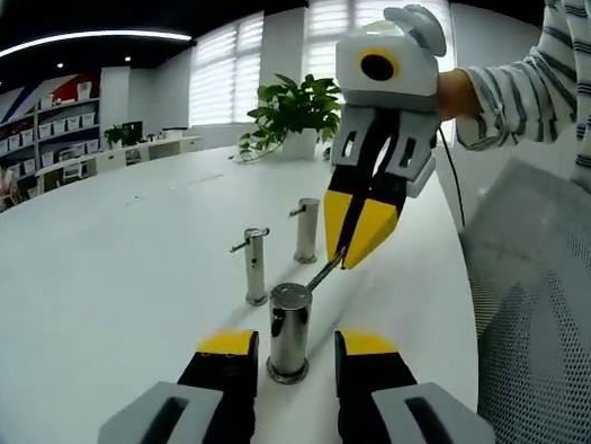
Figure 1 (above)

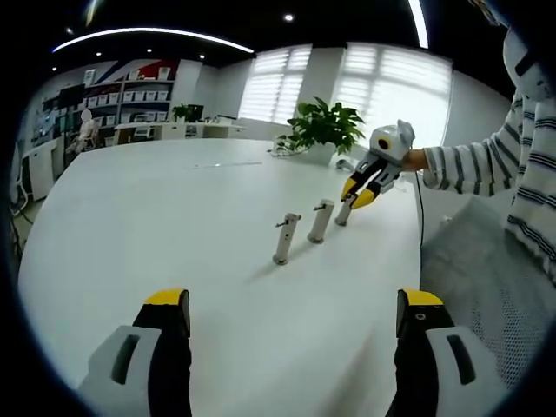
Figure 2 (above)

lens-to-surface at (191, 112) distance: 2.70 m
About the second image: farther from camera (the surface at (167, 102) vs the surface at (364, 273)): The surface at (167, 102)
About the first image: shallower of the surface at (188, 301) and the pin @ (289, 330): The pin @ (289, 330)
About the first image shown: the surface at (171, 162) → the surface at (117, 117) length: 4.76 m
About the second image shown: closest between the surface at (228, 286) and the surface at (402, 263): The surface at (228, 286)
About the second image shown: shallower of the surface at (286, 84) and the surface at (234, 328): The surface at (234, 328)
